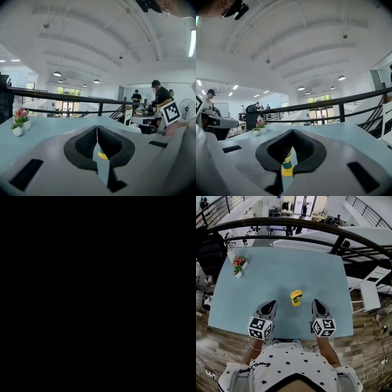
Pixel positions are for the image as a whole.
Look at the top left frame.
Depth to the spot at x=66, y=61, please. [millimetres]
Its depth is about 3420 millimetres.
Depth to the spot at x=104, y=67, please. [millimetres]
Its depth is about 4391 millimetres.
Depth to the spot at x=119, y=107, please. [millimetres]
Its depth is about 3568 millimetres.
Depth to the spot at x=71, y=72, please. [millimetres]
Its depth is about 4845 millimetres.
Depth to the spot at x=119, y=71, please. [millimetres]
Its depth is about 4461 millimetres.
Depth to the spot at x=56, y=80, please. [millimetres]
Its depth is about 4698 millimetres.
